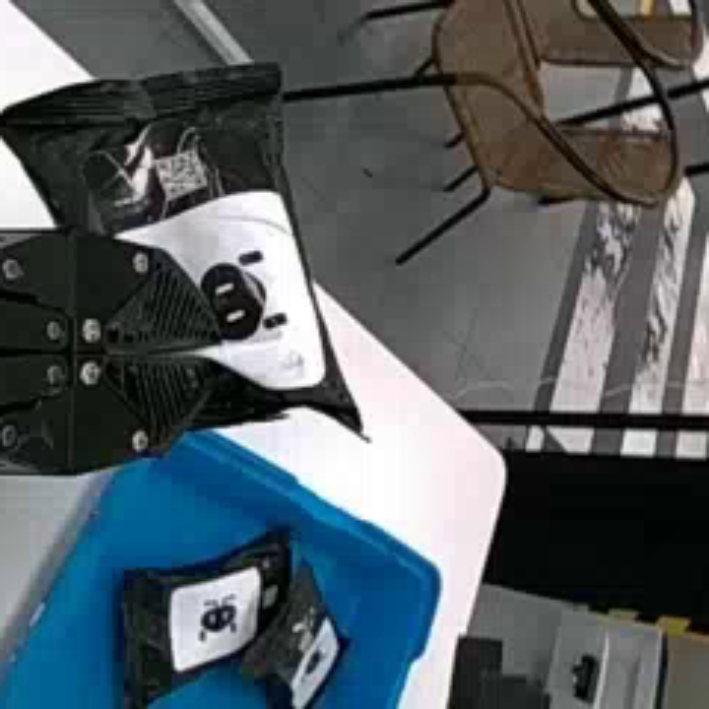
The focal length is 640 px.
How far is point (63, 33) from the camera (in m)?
1.16
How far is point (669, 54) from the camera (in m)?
1.65
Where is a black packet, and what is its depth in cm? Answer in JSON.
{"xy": [199, 610], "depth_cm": 42.9}
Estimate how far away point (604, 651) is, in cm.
231.7
